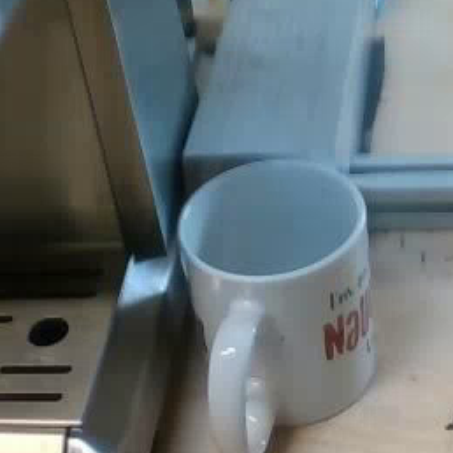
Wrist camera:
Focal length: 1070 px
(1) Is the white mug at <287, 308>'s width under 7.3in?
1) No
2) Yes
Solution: 2
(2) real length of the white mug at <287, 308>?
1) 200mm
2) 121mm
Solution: 2
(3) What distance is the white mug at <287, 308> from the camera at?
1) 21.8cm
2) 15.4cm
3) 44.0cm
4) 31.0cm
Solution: 3
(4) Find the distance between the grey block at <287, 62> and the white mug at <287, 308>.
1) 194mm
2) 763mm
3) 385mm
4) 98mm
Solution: 1
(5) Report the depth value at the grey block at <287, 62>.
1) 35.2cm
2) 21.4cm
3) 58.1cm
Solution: 3
